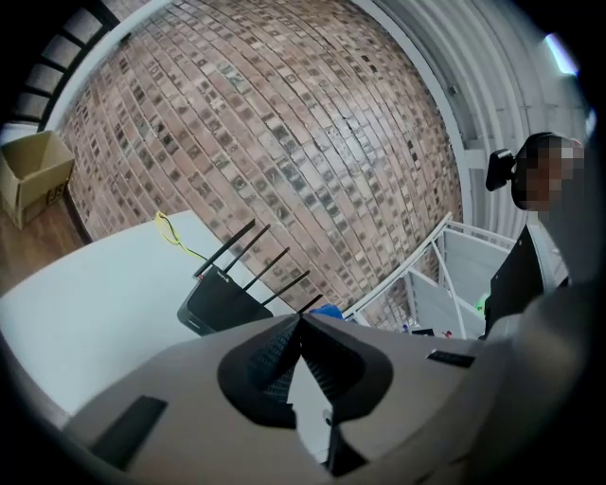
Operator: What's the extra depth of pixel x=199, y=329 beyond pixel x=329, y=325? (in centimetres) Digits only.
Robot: 13.8
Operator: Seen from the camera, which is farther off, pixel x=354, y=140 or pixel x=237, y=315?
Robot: pixel x=354, y=140
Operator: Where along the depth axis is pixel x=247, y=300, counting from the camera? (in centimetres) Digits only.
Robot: 39.3
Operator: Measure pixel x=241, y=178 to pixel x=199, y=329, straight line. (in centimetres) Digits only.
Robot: 51.4
